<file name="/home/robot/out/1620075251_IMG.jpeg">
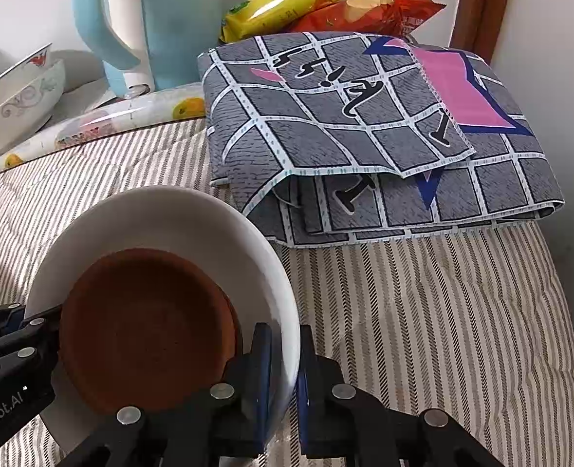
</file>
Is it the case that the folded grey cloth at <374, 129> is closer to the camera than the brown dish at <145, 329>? No
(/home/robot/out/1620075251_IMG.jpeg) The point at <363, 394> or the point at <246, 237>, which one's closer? point at <363, 394>
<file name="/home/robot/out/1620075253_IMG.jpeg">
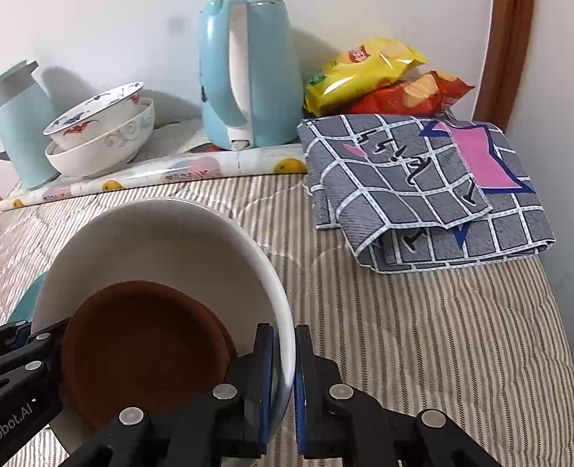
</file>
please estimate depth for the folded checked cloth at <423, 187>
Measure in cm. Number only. 28.4
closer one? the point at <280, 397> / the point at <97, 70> point at <280, 397>
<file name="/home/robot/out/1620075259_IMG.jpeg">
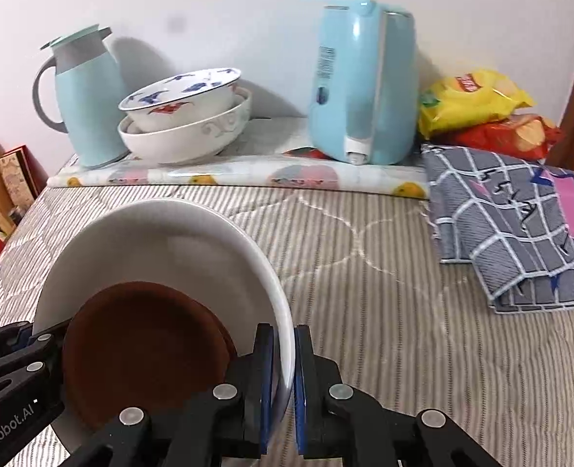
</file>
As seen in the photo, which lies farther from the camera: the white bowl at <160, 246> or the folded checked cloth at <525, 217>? folded checked cloth
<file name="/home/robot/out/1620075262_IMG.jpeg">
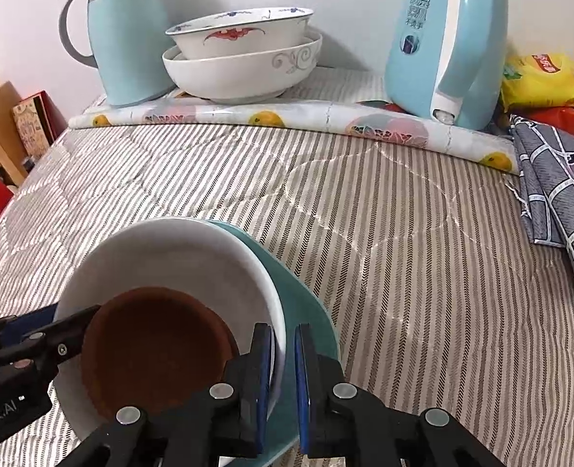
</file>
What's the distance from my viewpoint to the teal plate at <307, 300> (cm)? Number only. 14.9
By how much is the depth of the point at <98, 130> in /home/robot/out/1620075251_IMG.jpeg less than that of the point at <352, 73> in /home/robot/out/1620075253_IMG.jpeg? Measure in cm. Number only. 11.8
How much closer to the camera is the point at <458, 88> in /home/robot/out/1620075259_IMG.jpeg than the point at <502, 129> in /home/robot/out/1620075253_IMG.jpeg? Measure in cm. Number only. 10.6
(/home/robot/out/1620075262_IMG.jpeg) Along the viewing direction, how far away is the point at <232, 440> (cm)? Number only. 6.0
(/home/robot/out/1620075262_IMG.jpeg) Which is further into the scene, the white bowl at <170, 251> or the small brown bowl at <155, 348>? white bowl
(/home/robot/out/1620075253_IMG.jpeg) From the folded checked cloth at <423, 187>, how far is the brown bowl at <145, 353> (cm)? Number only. 28.3
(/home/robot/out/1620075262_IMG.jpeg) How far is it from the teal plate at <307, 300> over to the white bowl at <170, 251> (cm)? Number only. 7.5
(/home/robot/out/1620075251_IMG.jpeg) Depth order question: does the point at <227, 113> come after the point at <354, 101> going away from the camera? No
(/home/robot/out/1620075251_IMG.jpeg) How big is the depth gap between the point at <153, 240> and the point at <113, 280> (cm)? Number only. 2.7
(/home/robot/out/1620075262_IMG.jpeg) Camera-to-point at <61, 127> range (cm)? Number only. 61.3
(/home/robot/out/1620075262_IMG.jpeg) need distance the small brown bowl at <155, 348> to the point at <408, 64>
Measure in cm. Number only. 34.1
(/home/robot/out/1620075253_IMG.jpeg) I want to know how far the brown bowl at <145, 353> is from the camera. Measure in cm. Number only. 10.4
